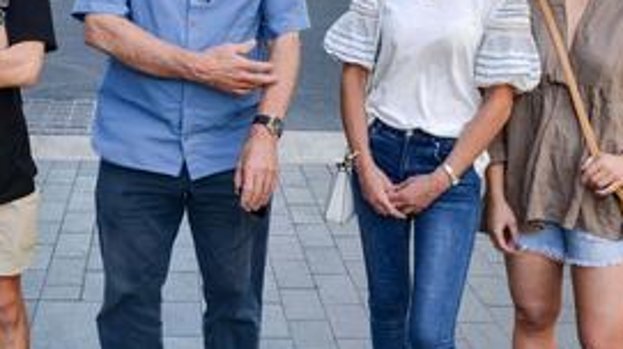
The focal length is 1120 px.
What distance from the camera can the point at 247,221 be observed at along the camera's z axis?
3.21 meters

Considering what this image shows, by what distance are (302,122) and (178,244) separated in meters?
2.57

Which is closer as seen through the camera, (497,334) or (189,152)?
(189,152)

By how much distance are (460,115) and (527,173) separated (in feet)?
0.82

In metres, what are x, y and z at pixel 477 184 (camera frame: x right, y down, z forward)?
(0.44, 0.03, 3.09)

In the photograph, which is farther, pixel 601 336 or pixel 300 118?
pixel 300 118

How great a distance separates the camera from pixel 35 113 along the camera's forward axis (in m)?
7.65

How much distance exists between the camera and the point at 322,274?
16.5ft

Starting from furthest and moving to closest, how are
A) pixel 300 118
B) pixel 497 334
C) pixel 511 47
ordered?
1. pixel 300 118
2. pixel 497 334
3. pixel 511 47

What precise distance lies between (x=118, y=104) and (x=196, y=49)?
0.29m

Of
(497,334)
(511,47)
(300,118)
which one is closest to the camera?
(511,47)

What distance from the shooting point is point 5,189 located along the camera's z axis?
9.58 ft

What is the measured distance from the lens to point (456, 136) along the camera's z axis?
3027mm

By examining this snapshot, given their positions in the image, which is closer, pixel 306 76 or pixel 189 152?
pixel 189 152

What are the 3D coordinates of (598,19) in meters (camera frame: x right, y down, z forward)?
(0.74, -0.40, 3.01)

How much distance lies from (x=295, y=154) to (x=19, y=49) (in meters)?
4.14

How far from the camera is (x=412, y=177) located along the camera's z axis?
9.95 ft

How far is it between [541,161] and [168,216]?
1.03m

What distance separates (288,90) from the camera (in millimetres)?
3139

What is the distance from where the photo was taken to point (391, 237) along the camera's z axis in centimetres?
315

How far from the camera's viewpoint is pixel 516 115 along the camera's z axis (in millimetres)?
3123

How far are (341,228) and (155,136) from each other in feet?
8.70

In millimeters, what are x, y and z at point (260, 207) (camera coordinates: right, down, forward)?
(-143, 93, 3157)
